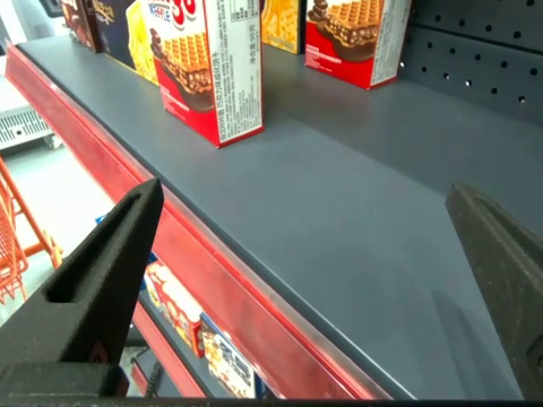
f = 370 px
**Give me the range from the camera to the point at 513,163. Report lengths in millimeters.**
Depth: 284 mm.

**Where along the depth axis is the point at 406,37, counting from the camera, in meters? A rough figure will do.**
Close to 0.39 m.

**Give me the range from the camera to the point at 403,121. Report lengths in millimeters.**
It's roughly 336 mm from the lens.

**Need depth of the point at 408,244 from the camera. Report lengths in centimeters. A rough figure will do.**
I'd estimate 22 cm.

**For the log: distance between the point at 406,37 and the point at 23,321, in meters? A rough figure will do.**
Approximately 0.42 m.

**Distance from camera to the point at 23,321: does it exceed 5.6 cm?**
yes

